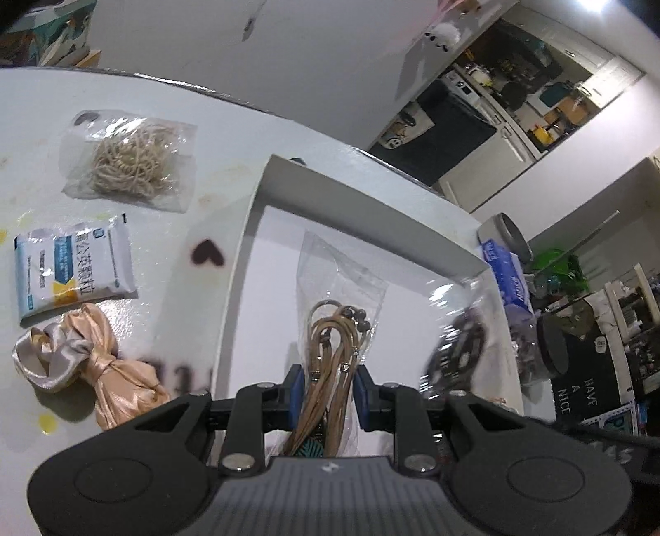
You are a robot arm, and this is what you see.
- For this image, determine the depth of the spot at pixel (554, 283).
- It's about 1.409 m away.
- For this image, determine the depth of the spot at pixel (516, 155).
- It's about 1.546 m away.
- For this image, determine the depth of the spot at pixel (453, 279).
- It's about 0.391 m away.
